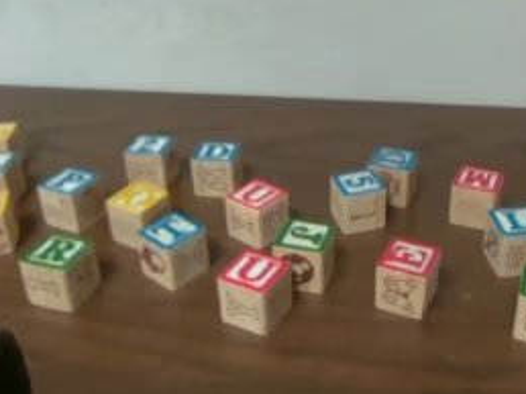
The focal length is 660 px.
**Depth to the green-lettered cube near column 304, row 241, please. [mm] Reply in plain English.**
The camera is separated from the green-lettered cube near column 304, row 241 by 384 mm.

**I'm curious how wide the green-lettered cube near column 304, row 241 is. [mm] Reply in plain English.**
The real width of the green-lettered cube near column 304, row 241 is roughly 33 mm.

